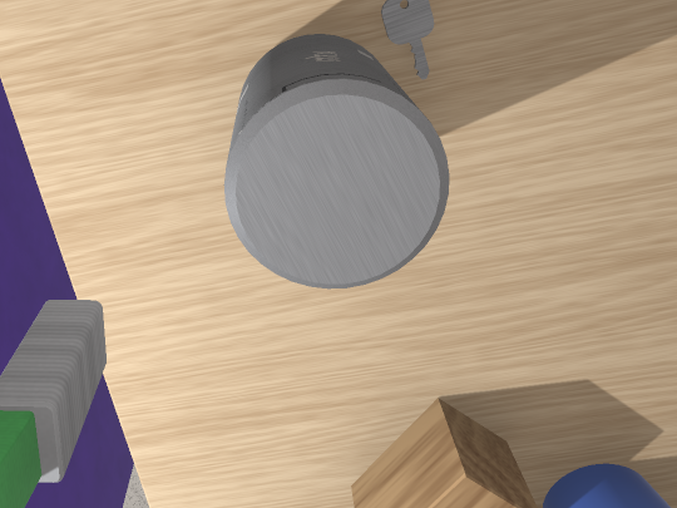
required lateral move for the spot at pixel <593, 437>: right
TCP delta to the key: 43 mm to the right / 34 mm up / 204 mm forward
the can or the block closer to end-of-arm tool: the can
fingertips to the spot at pixel <18, 64> along approach axis: 209 mm
